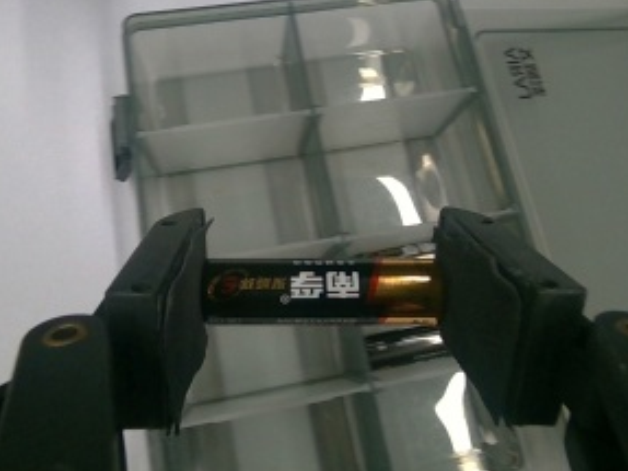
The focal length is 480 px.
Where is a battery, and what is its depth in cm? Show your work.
Pixel: (384, 290)
Edge pixels: (204, 292), (440, 292)
Span in pixels = 440 - 204 = 236 px
Actual span ≈ 4.2 cm
Distance from the camera = focal length * actual span / span in pixels = 480 * 4.2 / 236 = 8.5 cm
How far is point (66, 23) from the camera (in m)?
0.223
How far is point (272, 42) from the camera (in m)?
0.206
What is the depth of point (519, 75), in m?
0.214
